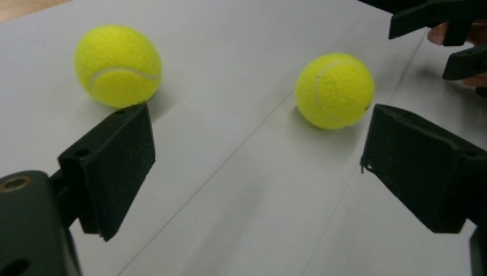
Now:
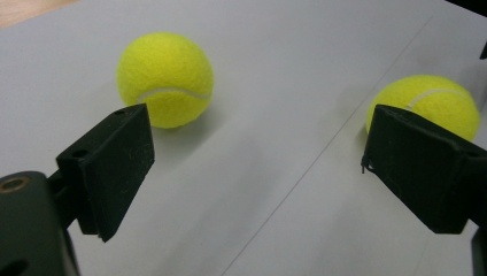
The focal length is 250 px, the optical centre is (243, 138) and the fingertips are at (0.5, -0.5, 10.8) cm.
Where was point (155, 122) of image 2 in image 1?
[109, 100]
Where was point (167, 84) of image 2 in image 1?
[116, 64]
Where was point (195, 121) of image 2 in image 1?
[148, 101]
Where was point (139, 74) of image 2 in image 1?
[92, 56]
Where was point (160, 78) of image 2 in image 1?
[110, 59]
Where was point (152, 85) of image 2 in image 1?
[103, 65]
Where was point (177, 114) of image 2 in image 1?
[128, 91]
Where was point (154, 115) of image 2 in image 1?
[107, 92]
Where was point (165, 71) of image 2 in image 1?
[115, 54]
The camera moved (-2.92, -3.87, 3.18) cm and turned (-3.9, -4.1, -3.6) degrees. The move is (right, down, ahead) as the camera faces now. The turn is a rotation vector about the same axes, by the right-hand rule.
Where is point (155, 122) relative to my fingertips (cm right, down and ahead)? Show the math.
In image 1: (109, 100)
Lens distortion: small
Corrected for the turn = (109, 100) rotated by (3.9, 4.1, 3.6) degrees = (133, 76)
Parallax in y = 76 - 122 = -46 px
Pixels from centre = 76 - 138 = -62 px
Depth = (focal length · move down - pixels from centre · move ahead) / parallax = (250 · (-3.87) - (-62) · 3.18) / (-46) = (-967.5 - (-197.16)) / (-46) = -770.34 / (-46) = 16.7 cm
Right of the camera = (x - centre x) · depth / focal length = (155 - 243) · 16.7 / 250 = -5.9 cm
Down from the camera = (y - centre y) · depth / focal length = (122 - 138) · 16.7 / 250 = -1.1 cm
Offset = (right, down, depth) - fingertips = (-5.9, -1.1, 16.7) - (0.5, -0.5, 10.8) = (-6.4, -0.6, 5.9) cm
Between the fingers? no
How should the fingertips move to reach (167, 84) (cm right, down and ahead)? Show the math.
In image 1: (116, 64)
Lens distortion: small
Corrected for the turn = (116, 64) rotated by (3.9, 4.1, 3.6) degrees = (140, 41)
Parallax in y = 41 - 84 = -43 px
Pixels from centre = 41 - 138 = -97 px
Depth = (focal length · move down - pixels from centre · move ahead) / parallax = (250 · (-3.87) - (-97) · 3.18) / (-43) = (-967.5 - (-308.46)) / (-43) = -659.04 / (-43) = 15.3 cm
Right of the camera = (x - centre x) · depth / focal length = (167 - 243) · 15.3 / 250 = -4.7 cm
Down from the camera = (y - centre y) · depth / focal length = (84 - 138) · 15.3 / 250 = -3.3 cm
Offset = (right, down, depth) - fingertips = (-4.7, -3.3, 15.3) - (0.5, -0.5, 10.8) = (-5.2, -2.8, 4.5) cm
Between the fingers? no
